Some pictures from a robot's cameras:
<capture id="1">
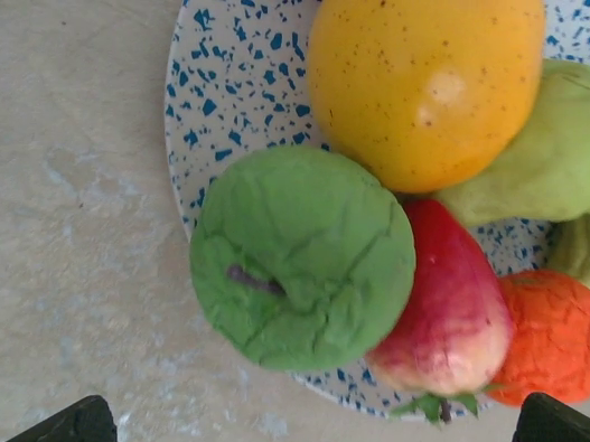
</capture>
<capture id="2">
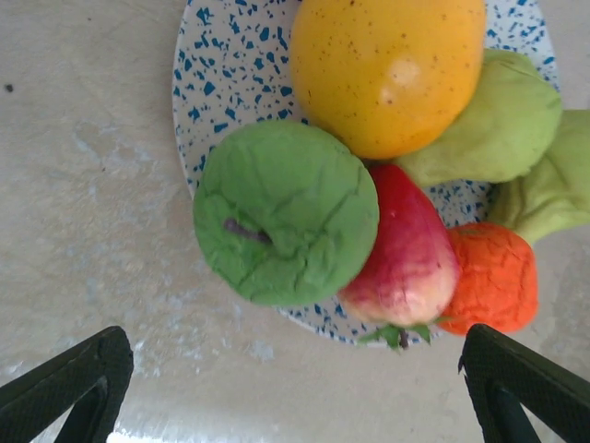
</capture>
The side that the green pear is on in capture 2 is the right.
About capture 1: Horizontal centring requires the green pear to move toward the left.
